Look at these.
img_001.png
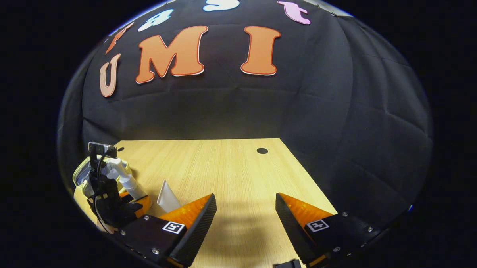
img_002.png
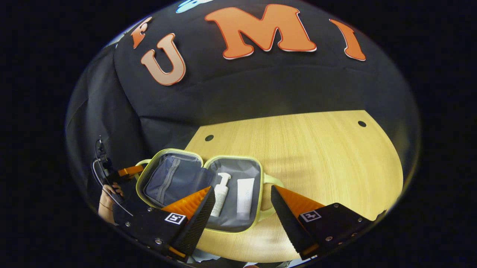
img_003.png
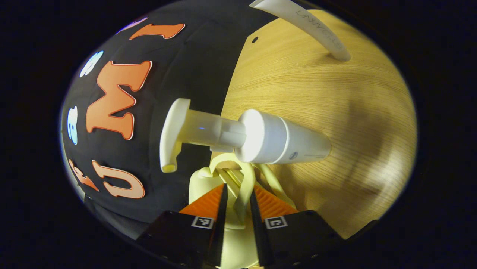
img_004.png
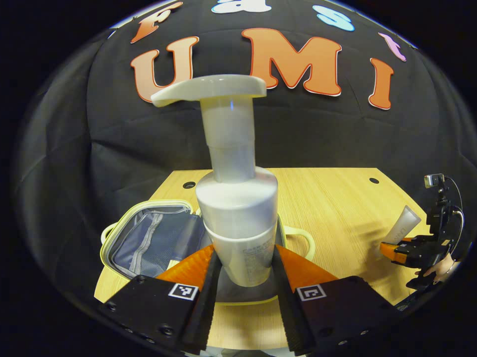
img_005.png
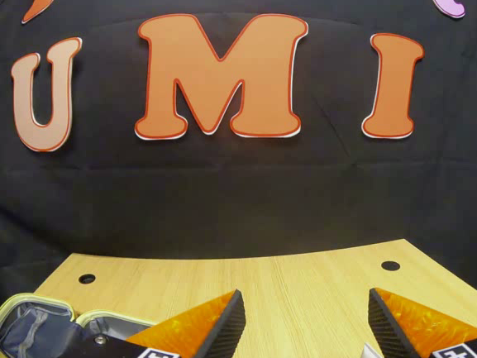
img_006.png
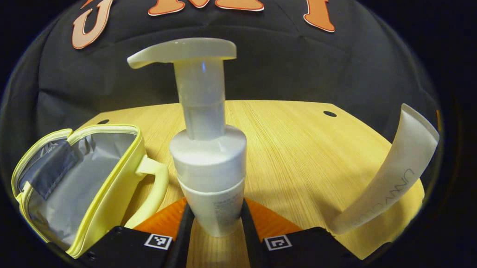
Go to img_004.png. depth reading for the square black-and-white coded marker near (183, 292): 6.0 centimeters
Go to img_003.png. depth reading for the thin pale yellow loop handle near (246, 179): 13.3 centimeters
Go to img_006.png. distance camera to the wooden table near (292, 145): 31.7 centimeters
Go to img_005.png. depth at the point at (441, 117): 55.3 centimeters
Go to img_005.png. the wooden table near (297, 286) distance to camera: 56.1 centimeters
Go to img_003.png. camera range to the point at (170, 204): 59.5 centimeters
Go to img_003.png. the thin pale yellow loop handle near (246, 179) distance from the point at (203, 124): 9.0 centimeters
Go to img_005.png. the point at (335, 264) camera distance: 62.8 centimeters
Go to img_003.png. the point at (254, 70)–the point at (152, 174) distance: 75.7 centimeters
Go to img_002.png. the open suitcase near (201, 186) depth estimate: 35.9 centimeters
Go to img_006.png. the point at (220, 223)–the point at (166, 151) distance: 22.5 centimeters
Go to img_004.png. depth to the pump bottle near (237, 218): 7.7 centimeters
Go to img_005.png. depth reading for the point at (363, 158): 58.4 centimeters
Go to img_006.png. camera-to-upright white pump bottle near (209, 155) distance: 7.4 centimeters
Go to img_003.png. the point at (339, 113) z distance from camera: 14.6 centimeters
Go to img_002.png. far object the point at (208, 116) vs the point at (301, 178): The point at (208, 116)
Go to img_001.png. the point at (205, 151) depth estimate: 55.2 centimeters
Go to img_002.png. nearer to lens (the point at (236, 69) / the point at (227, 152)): The point at (236, 69)
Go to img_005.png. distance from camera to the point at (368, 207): 64.1 centimeters
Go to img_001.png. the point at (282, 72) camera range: 50.6 centimeters
